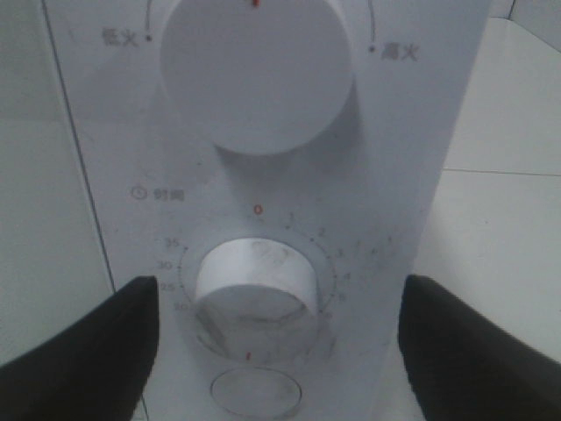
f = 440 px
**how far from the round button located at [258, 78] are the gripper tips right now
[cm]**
6.5 centimeters

